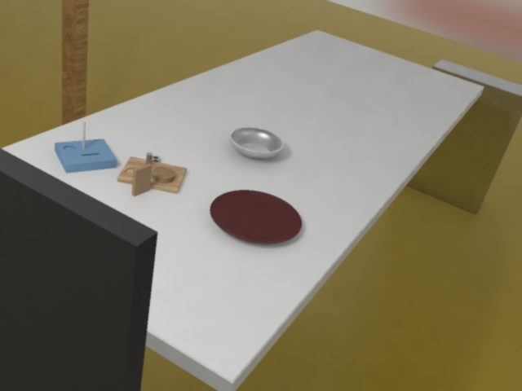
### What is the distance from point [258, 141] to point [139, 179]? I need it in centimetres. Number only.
32.9

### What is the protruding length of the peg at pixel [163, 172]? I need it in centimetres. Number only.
1.1

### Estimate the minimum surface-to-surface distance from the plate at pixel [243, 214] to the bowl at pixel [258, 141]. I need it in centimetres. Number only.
11.2

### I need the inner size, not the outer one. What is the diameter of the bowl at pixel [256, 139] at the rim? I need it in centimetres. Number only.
10.4

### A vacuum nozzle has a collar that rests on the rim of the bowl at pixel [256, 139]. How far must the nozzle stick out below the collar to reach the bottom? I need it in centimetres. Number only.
2.4

